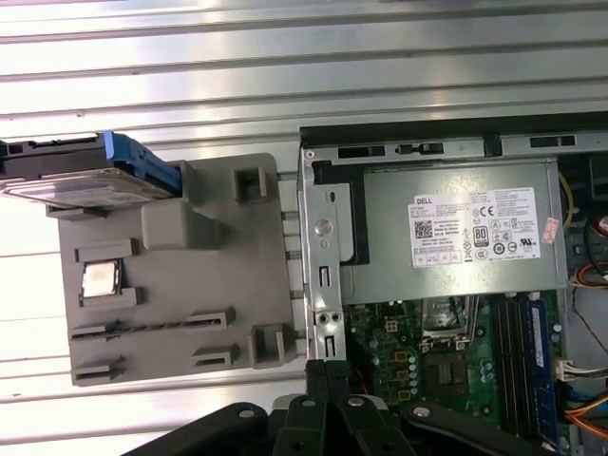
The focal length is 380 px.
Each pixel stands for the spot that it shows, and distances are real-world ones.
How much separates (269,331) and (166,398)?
125mm

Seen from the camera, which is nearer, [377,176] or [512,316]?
[377,176]

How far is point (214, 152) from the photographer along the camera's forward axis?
378mm

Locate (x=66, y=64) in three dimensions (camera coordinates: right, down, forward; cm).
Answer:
(-23.9, -17.2, 37.8)

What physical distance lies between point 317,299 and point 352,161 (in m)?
0.080

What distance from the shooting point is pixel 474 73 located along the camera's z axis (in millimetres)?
386

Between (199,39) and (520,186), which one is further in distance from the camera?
(199,39)

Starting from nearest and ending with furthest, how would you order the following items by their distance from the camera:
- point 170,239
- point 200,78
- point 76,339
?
point 170,239 → point 76,339 → point 200,78

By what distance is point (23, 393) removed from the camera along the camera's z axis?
0.366 m

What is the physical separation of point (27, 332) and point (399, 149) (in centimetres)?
38.9

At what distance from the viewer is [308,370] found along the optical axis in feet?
0.478

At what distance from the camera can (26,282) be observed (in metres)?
0.369

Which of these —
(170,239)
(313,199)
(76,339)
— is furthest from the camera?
(76,339)

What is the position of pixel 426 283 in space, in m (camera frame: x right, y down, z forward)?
(0.072, 0.029, 0.220)

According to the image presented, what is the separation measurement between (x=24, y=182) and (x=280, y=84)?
0.246 metres

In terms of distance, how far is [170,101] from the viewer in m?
0.378

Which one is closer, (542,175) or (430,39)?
(542,175)

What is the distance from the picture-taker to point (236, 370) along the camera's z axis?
1.216 ft

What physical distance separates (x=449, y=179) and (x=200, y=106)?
264 millimetres

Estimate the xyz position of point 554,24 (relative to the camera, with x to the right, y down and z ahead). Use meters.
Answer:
(0.263, -0.219, 0.389)

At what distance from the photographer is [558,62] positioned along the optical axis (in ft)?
1.272

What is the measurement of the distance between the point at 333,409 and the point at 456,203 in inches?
5.96

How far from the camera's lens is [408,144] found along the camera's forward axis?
21.2cm
